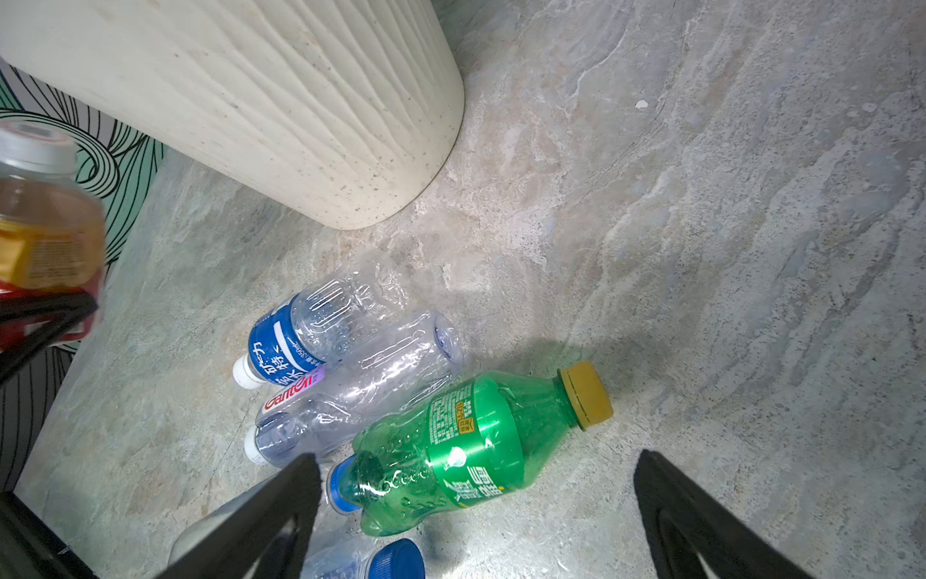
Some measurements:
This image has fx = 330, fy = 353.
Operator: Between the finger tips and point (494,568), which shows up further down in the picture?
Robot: Point (494,568)
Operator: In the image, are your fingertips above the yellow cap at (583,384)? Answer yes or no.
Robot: No
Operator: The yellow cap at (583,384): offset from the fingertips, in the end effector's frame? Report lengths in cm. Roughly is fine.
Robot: Right 6 cm, down 3 cm, forward 7 cm
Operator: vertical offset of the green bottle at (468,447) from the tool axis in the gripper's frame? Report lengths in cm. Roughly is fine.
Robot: Down 5 cm
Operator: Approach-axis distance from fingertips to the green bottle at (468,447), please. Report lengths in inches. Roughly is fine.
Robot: Roughly 2 in
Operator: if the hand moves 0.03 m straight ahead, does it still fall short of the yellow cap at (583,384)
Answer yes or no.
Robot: Yes
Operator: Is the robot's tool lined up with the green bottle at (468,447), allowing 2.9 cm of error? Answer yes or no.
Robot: No
